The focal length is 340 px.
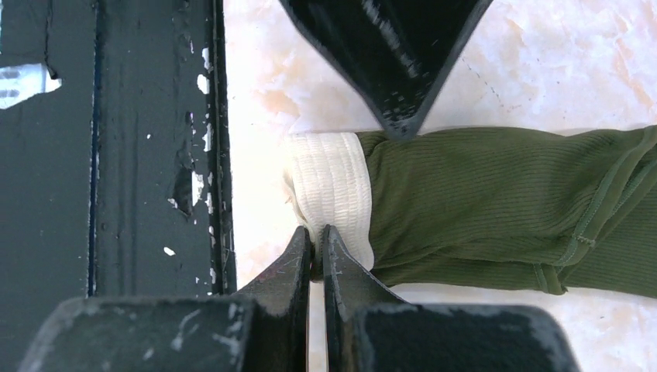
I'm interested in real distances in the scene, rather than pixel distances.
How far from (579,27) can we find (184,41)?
245 millimetres

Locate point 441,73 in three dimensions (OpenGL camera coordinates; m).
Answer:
(0.039, 0.040, -0.116)

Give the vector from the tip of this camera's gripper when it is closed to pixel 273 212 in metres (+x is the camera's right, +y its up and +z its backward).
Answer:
(-0.026, 0.007, -0.034)

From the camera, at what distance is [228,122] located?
190mm

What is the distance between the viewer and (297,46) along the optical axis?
199 mm

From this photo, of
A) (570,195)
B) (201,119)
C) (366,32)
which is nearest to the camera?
(366,32)

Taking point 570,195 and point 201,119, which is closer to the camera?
point 570,195

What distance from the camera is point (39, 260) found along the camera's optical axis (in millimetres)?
167

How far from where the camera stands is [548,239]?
162 mm

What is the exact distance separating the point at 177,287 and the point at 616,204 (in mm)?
225

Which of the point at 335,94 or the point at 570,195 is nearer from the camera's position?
the point at 570,195

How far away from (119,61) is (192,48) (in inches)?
1.63

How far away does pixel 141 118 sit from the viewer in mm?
185

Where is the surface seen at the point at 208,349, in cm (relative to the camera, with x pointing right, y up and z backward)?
(-1.1, -1.5, -3.0)

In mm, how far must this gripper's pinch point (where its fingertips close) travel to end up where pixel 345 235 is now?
12

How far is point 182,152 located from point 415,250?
13.6 centimetres

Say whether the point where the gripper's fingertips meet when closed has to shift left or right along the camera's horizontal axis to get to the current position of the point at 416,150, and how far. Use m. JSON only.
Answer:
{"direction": "right", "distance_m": 0.047}

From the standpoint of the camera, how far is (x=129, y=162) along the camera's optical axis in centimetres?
18.1

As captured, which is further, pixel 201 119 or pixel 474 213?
pixel 201 119

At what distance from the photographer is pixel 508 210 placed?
158 millimetres

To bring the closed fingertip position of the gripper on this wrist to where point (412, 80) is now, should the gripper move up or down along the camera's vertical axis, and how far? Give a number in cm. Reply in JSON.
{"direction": "up", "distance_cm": 6.0}

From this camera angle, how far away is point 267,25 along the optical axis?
20.1cm

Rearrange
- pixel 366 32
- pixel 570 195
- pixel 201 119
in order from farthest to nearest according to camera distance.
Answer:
pixel 201 119 → pixel 570 195 → pixel 366 32

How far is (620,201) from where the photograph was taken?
0.541 ft

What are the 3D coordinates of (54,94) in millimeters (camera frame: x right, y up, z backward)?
(-150, 51, -181)

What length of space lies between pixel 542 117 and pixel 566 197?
62mm

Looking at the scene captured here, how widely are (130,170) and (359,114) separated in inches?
5.13
